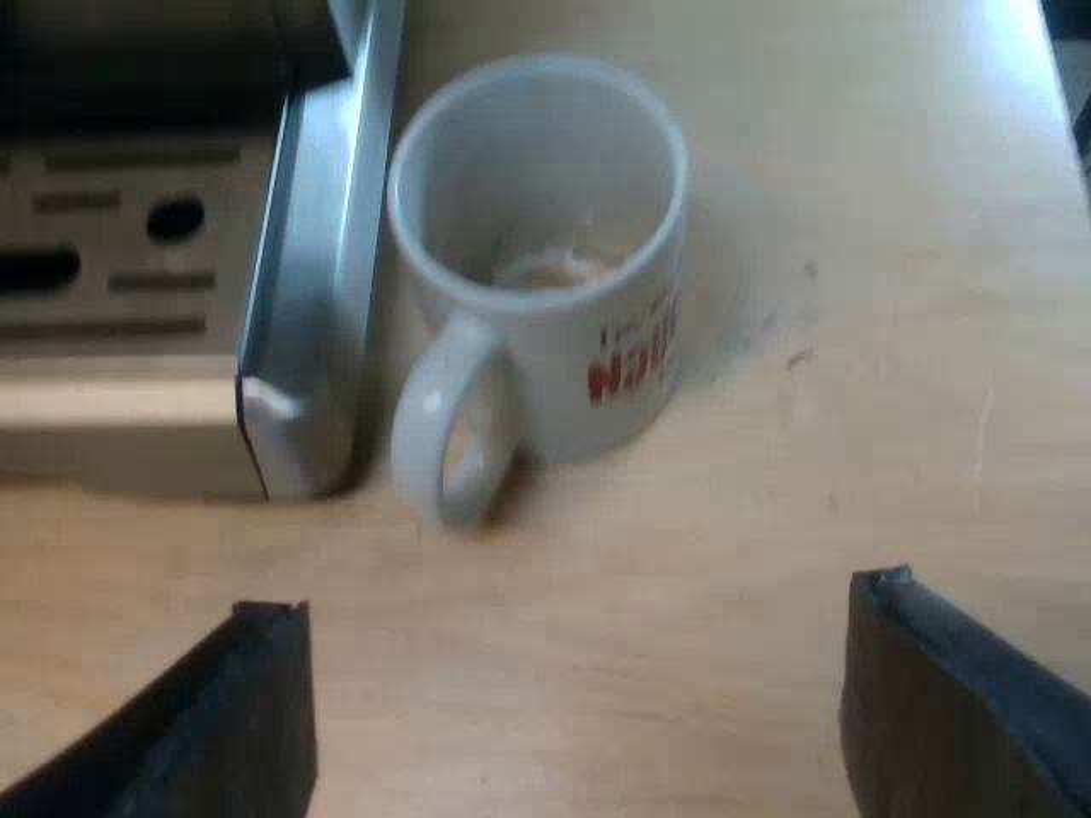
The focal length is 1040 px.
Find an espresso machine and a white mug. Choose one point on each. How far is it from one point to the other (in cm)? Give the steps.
Espresso machine: at (195, 145), depth ≈ 35.2 cm
White mug: at (542, 154), depth ≈ 32.3 cm
Offset in the image plane ≈ 11.7 cm
Depth offset = 35.2 − 32.3 = 2.9 cm
Straight-line distance = √(offset in the image plane² + depth offset²) = √(11.7² + 2.9²) = 12.1 cm
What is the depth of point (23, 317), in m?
0.326
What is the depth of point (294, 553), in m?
0.345
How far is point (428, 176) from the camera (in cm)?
30.3
